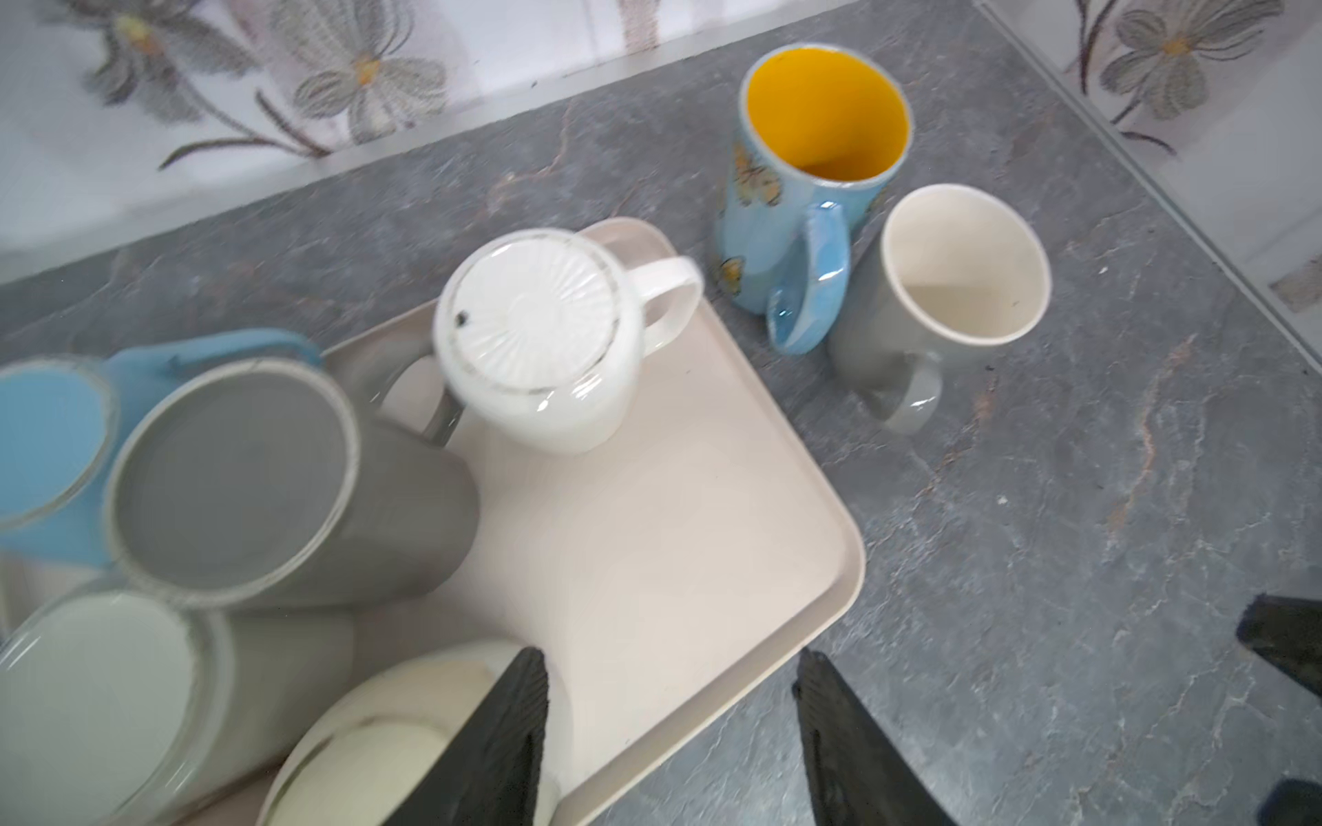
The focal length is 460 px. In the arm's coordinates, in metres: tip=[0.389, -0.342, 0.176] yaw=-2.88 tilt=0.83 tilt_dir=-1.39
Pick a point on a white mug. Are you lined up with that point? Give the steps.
White mug: at (544, 334)
Where the gripper would land if it went straight down: (644, 624)
Offset right in the picture ≈ -0.047 m
Offset up in the picture ≈ 0.113 m
Picture right, in the arm's axes = (cos(yaw), sin(yaw)) = (cos(-2.88), sin(-2.88)) = (-0.966, -0.259)
Picture up, in the arm's axes = (-sin(yaw), cos(yaw)) = (0.259, -0.966)
Move = offset right * picture right + offset up * picture up = -0.047 * (-0.966, -0.259) + 0.113 * (0.259, -0.966) = (0.075, -0.097) m
New position = tip + move = (0.389, -0.342) + (0.075, -0.097) = (0.464, -0.439) m
Distance to move = sqrt(0.075^2 + (-0.097)^2) = 0.123 m
Lined up (within 0.02 m)? 0.123 >= 0.02, so no
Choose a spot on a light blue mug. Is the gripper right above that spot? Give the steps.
Light blue mug: at (823, 135)
Where the gripper would land if it went straight down: (644, 624)
Offset right in the picture ≈ 0.093 m
Offset up in the picture ≈ 0.236 m
Picture right, in the arm's axes = (cos(yaw), sin(yaw)) = (cos(-2.88), sin(-2.88)) = (-0.966, -0.259)
Picture up, in the arm's axes = (-sin(yaw), cos(yaw)) = (0.259, -0.966)
Move = offset right * picture right + offset up * picture up = 0.093 * (-0.966, -0.259) + 0.236 * (0.259, -0.966) = (-0.029, -0.252) m
New position = tip + move = (0.389, -0.342) + (-0.029, -0.252) = (0.360, -0.594) m
Distance to move = sqrt((-0.029)^2 + (-0.252)^2) = 0.254 m
Lined up (within 0.02 m)? 0.254 >= 0.02, so no
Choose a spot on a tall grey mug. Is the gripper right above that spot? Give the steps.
Tall grey mug: at (966, 253)
Where the gripper would land if it went straight down: (644, 624)
Offset right in the picture ≈ 0.166 m
Offset up in the picture ≈ 0.171 m
Picture right, in the arm's axes = (cos(yaw), sin(yaw)) = (cos(-2.88), sin(-2.88)) = (-0.966, -0.259)
Picture up, in the arm's axes = (-sin(yaw), cos(yaw)) = (0.259, -0.966)
Move = offset right * picture right + offset up * picture up = 0.166 * (-0.966, -0.259) + 0.171 * (0.259, -0.966) = (-0.116, -0.208) m
New position = tip + move = (0.389, -0.342) + (-0.116, -0.208) = (0.273, -0.550) m
Distance to move = sqrt((-0.116)^2 + (-0.208)^2) = 0.238 m
Lined up (within 0.02 m)? 0.238 >= 0.02, so no
